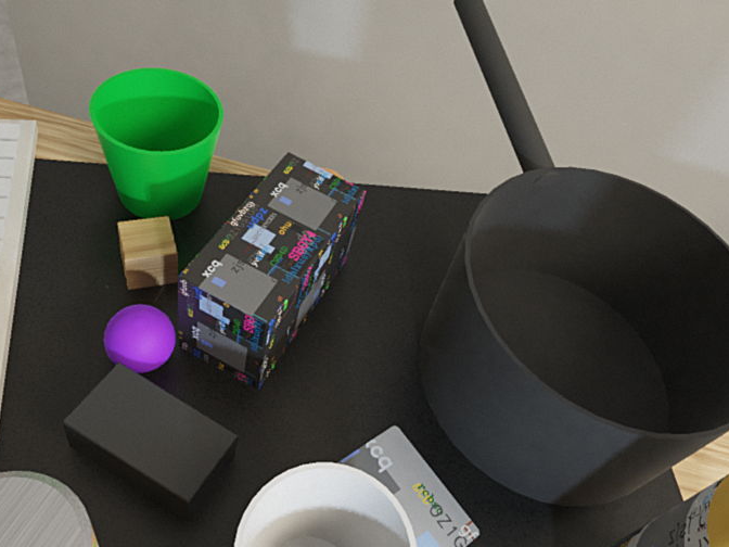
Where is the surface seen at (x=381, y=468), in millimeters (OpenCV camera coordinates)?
(11, 124, 446)

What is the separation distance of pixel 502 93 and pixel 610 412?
9.53 inches

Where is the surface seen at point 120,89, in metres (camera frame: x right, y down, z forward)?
(-0.173, -0.131, 0.501)

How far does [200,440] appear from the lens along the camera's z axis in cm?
39.8

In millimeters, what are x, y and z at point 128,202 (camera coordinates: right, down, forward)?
(-174, -52, 517)

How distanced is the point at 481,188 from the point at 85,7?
586 mm

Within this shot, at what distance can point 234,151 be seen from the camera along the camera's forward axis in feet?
3.455

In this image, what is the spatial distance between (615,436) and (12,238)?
1.322ft

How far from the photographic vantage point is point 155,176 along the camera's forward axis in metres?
0.478

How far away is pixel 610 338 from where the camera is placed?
54.4cm

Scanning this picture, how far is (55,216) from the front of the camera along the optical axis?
1.680 ft

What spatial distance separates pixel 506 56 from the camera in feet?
1.697

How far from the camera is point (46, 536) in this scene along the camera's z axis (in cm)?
27.3

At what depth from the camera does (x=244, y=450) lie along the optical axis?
1.430 ft

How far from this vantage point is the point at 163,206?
0.512m
